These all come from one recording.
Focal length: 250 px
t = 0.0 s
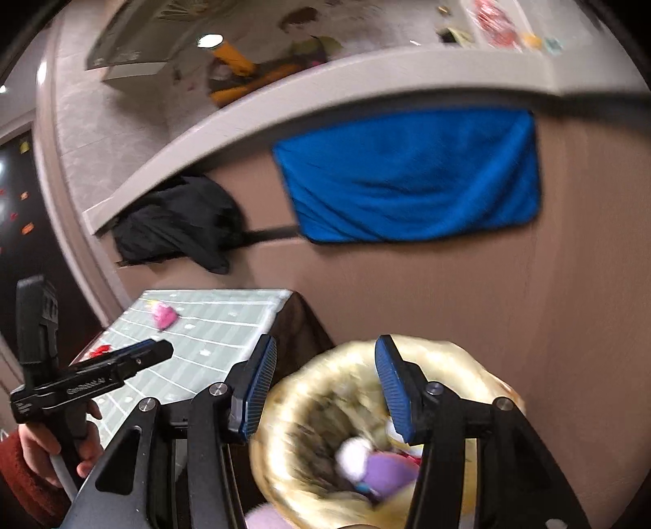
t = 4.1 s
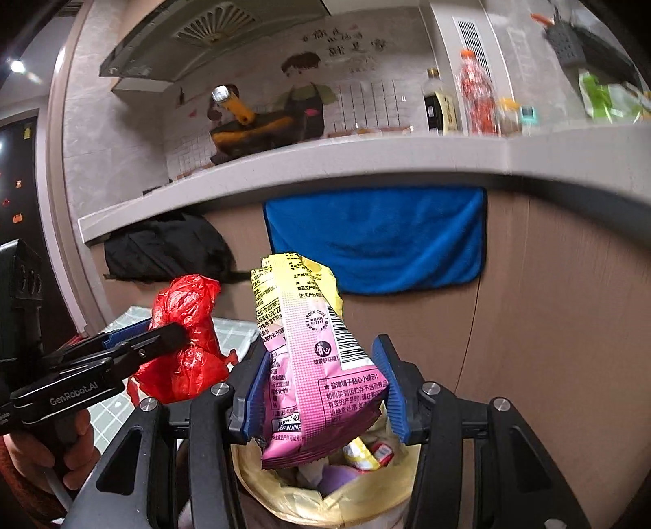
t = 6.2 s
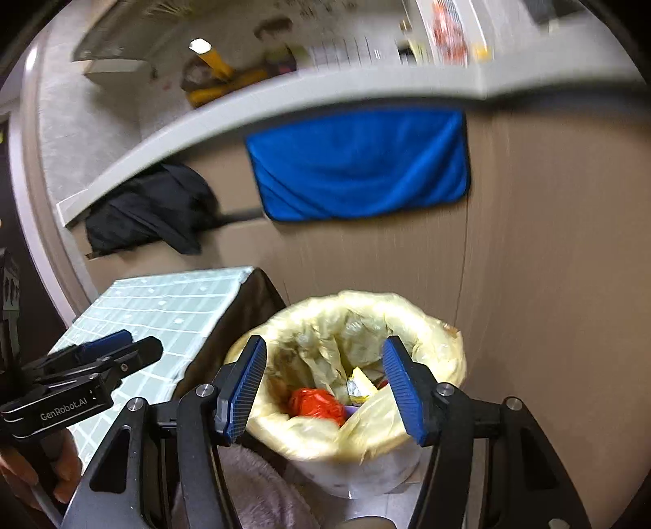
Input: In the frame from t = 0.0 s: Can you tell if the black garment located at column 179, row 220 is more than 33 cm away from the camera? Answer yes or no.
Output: Yes
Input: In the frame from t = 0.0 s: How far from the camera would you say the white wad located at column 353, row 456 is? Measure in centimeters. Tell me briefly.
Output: The camera is 26.0 cm from the white wad located at column 353, row 456.
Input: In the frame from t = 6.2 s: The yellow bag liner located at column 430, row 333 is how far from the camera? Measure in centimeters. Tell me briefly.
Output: Estimated at 26.1 cm.
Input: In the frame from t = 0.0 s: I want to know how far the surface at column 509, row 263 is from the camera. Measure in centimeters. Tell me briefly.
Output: About 29.2 cm.
